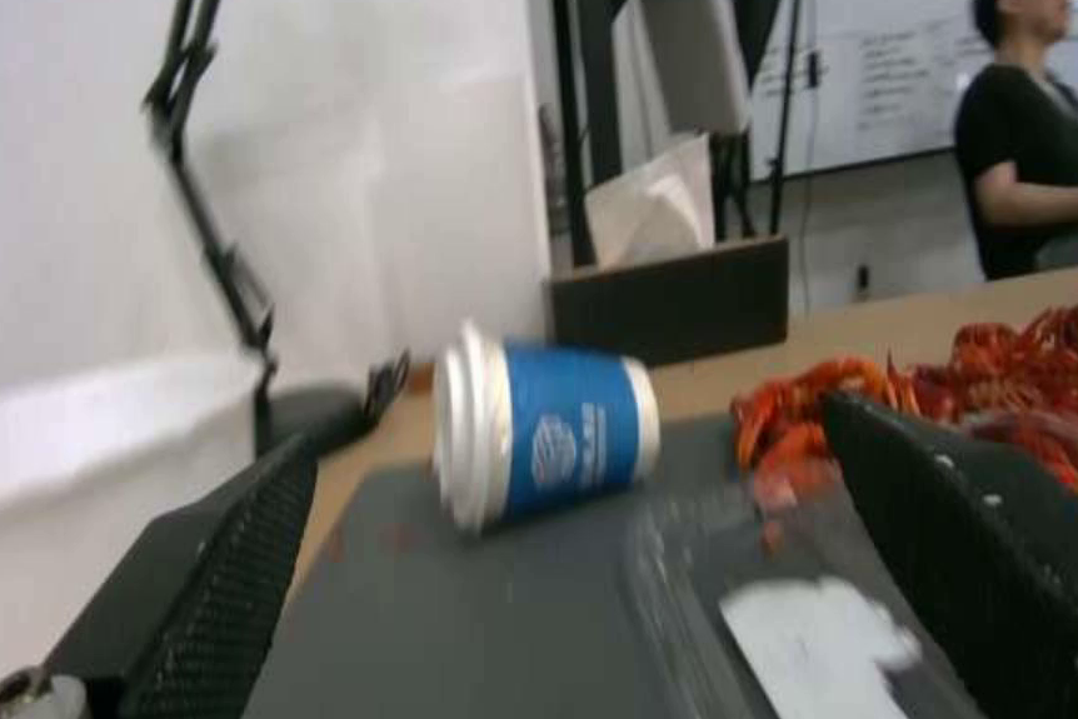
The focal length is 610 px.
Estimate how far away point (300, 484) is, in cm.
11.4
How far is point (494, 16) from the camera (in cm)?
62.6
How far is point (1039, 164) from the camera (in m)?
1.668
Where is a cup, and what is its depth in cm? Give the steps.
Location: (540, 427)
Endpoints: (435, 427), (658, 427)
Size in pixels = 658 - 435 = 223 px
Physical size ≈ 12.9 cm
Depth = focal length · physical size / size in pixels = 610 · 12.9 / 223 = 35.3 cm
